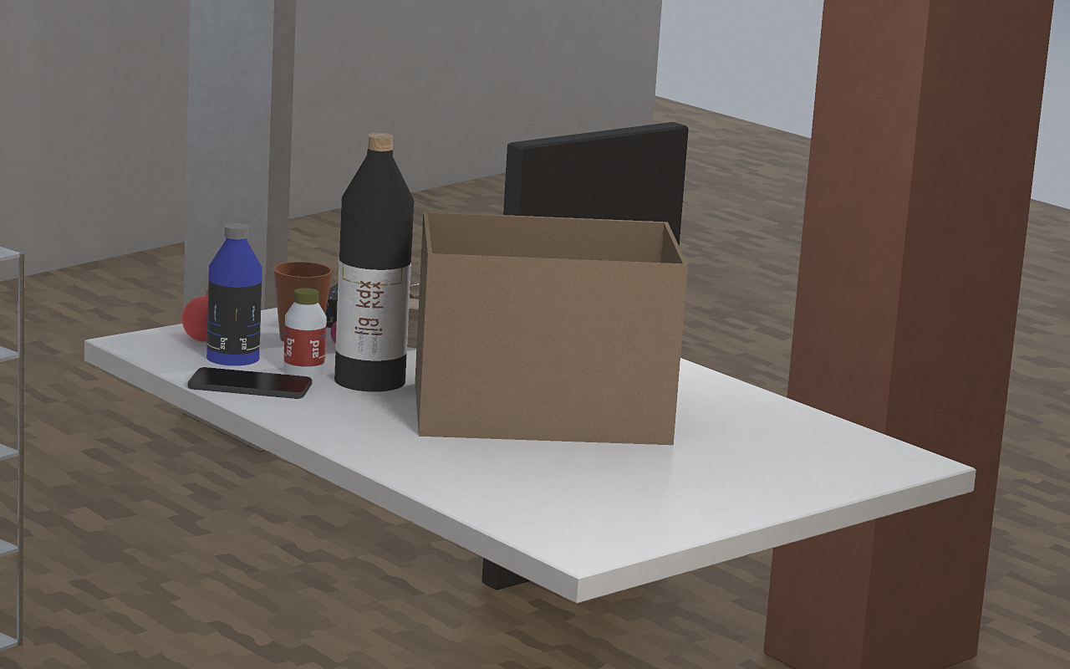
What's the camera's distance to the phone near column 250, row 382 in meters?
3.16m
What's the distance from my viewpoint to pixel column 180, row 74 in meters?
6.83m
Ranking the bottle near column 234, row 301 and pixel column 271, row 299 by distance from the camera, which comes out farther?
pixel column 271, row 299
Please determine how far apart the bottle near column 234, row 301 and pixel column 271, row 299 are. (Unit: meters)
2.10m
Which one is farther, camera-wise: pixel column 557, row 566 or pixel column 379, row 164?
pixel column 379, row 164
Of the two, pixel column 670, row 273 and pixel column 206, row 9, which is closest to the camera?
pixel column 670, row 273
